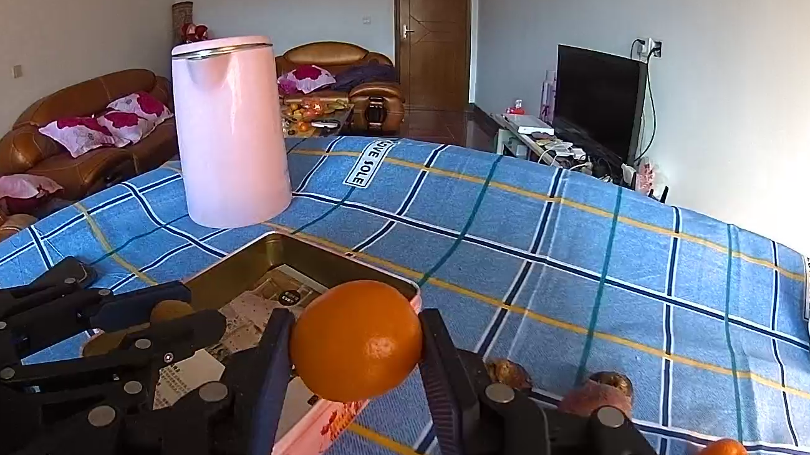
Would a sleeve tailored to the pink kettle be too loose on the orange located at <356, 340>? Yes
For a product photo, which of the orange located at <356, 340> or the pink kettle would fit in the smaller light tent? The orange
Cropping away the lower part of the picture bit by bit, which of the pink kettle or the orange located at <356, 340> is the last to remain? The pink kettle
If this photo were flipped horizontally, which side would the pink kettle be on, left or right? Right
